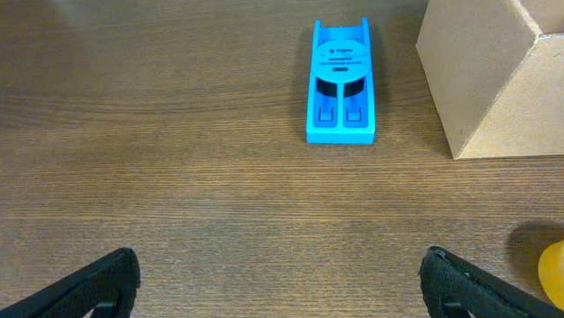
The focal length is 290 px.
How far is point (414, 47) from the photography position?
281 millimetres

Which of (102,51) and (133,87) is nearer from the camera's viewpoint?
(133,87)

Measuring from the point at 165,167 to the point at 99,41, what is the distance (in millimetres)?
242

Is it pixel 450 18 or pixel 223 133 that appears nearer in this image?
pixel 450 18

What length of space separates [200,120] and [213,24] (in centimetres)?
15.2

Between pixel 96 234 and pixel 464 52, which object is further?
pixel 96 234

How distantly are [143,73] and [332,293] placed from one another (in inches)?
11.69

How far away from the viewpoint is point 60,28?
1.316 ft

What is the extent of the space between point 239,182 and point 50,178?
0.180m

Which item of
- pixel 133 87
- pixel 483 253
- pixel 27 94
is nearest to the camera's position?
pixel 483 253

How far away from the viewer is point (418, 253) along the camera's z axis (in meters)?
0.184

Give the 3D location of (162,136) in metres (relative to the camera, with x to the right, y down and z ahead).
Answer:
(-0.111, -0.021, 0.268)

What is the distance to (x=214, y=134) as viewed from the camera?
0.854 feet

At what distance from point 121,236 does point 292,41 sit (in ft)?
0.818

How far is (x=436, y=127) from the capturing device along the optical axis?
0.230m

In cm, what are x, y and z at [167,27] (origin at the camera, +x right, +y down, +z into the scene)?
(-14.6, -16.6, 36.4)

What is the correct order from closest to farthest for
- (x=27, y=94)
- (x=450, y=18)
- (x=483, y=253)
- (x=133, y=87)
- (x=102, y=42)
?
(x=483, y=253)
(x=450, y=18)
(x=133, y=87)
(x=27, y=94)
(x=102, y=42)

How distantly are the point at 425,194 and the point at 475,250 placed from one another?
4.5cm

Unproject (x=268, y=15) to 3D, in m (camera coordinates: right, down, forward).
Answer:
(-0.017, -0.172, 0.345)

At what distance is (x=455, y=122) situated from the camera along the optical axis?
0.204m

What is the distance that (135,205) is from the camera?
0.233m

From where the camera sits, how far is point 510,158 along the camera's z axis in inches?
8.17

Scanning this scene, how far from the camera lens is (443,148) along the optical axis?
0.720 feet
